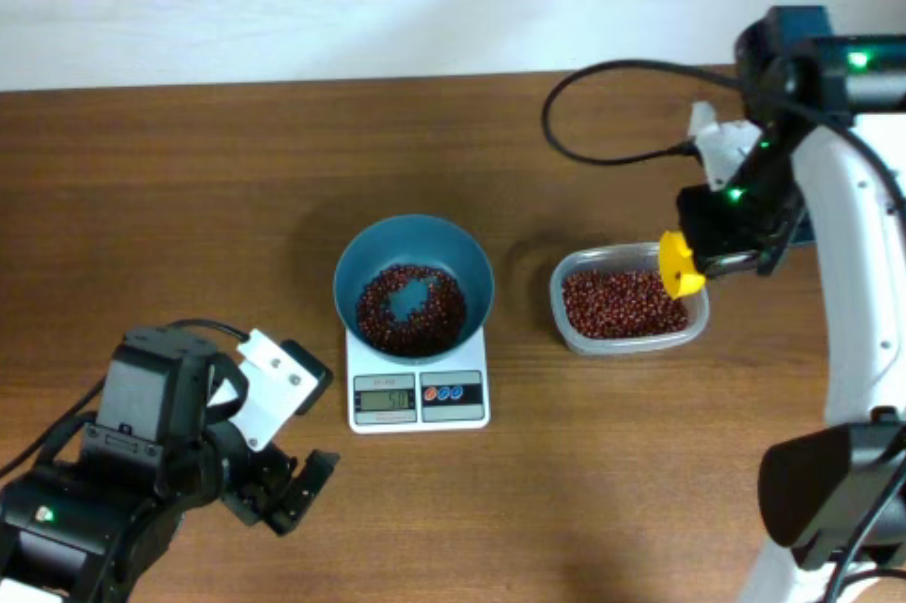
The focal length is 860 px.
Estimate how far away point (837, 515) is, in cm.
47.9
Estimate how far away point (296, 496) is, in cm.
62.7
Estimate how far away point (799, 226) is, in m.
0.667
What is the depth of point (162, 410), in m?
0.503
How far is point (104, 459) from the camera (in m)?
0.507
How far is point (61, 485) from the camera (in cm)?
46.9
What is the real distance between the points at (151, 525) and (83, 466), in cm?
6.8
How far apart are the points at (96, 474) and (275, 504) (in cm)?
15.9
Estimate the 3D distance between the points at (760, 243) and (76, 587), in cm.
52.9
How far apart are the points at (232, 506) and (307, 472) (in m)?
0.060
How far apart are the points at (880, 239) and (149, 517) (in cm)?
43.4
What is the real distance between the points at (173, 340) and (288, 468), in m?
0.132
